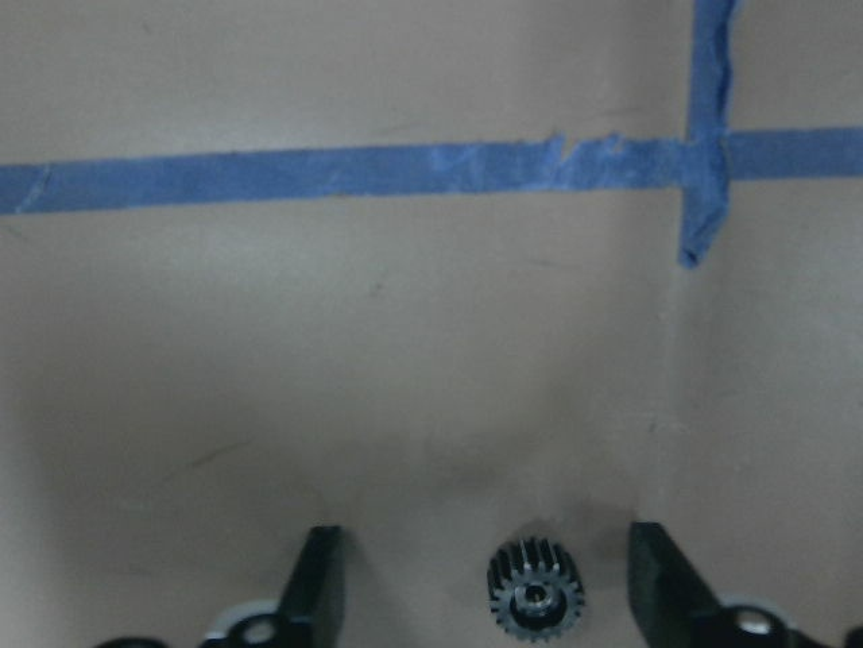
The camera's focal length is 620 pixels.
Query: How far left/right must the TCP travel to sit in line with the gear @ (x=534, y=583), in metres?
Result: 0.010 m to the right or so.
